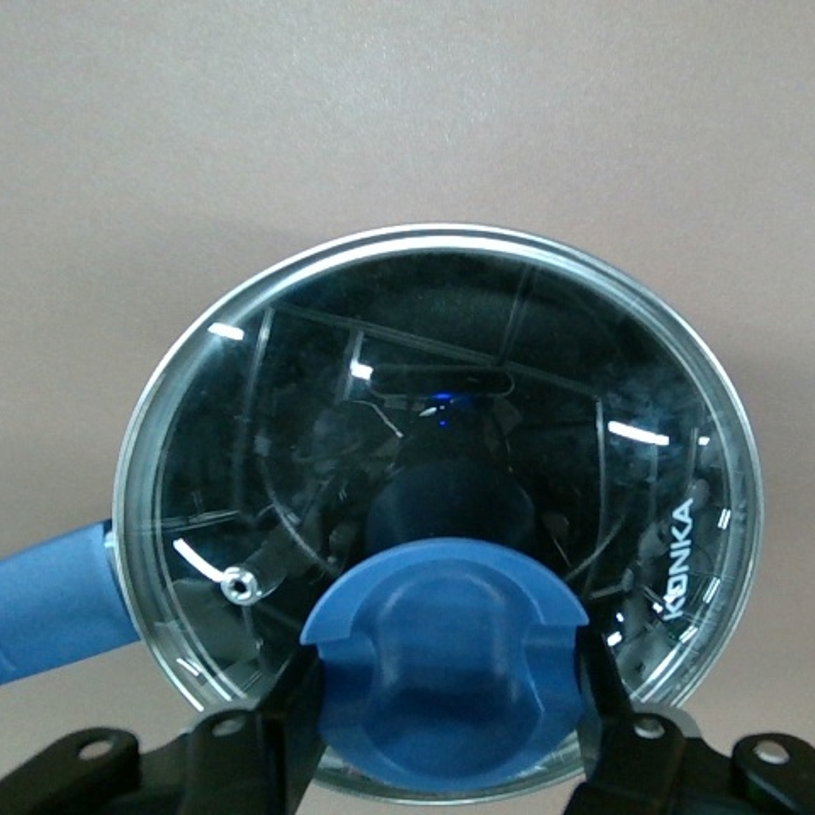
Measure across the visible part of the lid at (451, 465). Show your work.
Actual size ≈ 16.8 cm
Edge pixels: (119, 468), (757, 463)
Apparent size = √((757 - 119)² + (468 - 463)²) = 638 px
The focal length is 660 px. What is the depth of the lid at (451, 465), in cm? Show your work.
Depth = focal length × actual size / apparent size = 660 × 16.8 / 638 = 17.4 cm
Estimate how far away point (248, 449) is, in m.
0.177
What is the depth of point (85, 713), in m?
0.289
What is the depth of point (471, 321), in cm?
17.8
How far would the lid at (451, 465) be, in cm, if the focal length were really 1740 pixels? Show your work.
Depth = focal length × actual size / apparent size = 1740 × 16.8 / 638 = 45.8 cm
